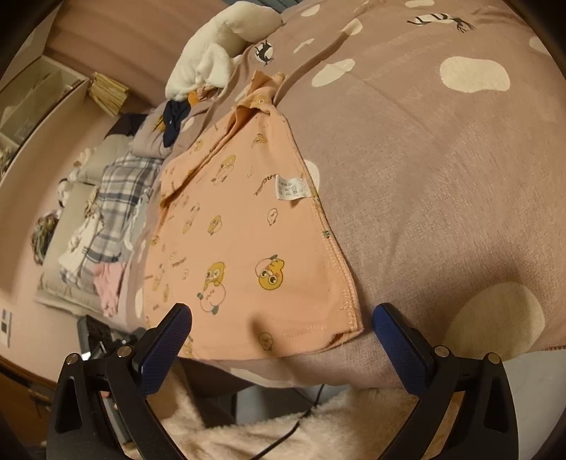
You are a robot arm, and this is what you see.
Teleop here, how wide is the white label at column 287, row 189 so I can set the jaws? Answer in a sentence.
The physical width of the white label at column 287, row 189 comes out to 2.3 centimeters.
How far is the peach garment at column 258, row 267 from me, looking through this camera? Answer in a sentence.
The z-distance from the camera to the peach garment at column 258, row 267 is 15.1 centimeters.
